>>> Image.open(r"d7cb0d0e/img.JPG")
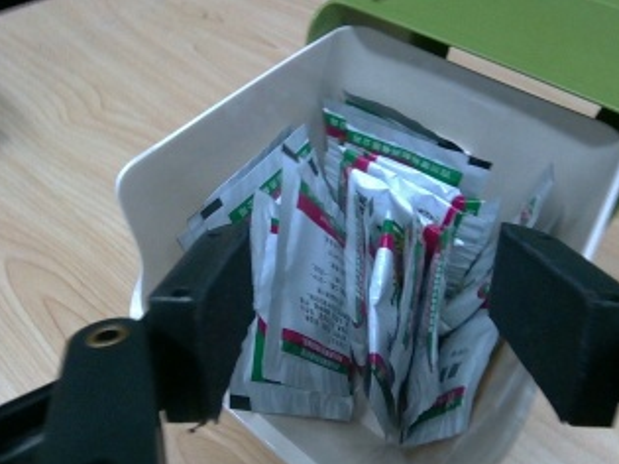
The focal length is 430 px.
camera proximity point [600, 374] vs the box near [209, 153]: Point [600, 374]
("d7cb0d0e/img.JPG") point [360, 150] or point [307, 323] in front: Point [307, 323]
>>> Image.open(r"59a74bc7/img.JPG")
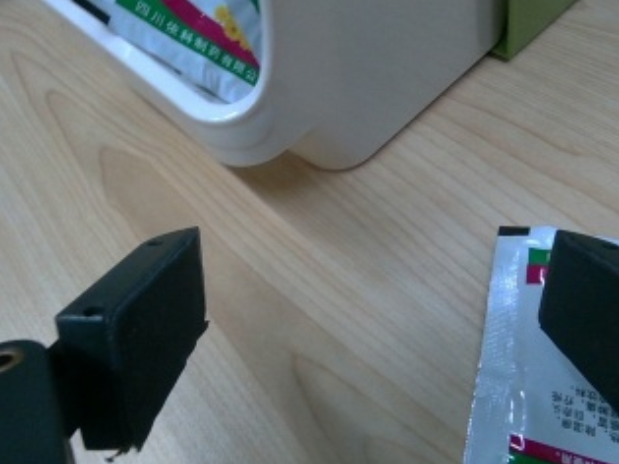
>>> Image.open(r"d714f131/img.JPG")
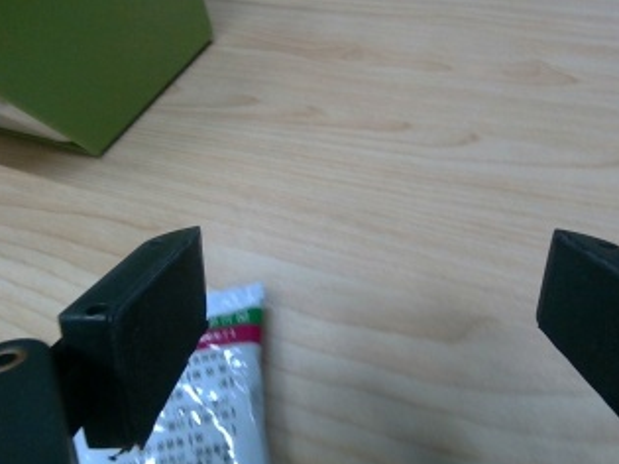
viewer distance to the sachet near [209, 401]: 12.5 cm
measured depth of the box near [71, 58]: 18.4 cm
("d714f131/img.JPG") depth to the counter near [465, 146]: 19.9 cm
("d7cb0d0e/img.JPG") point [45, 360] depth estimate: 21.5 cm
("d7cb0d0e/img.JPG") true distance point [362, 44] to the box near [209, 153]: 8.9 cm
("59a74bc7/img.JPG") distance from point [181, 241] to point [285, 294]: 5.9 cm
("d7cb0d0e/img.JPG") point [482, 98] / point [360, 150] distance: 5.8 cm
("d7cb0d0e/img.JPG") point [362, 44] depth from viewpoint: 19.4 cm
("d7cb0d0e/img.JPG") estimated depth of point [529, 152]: 17.6 cm
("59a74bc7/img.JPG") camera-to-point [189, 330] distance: 8.5 cm
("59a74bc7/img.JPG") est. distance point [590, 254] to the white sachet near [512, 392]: 5.1 cm
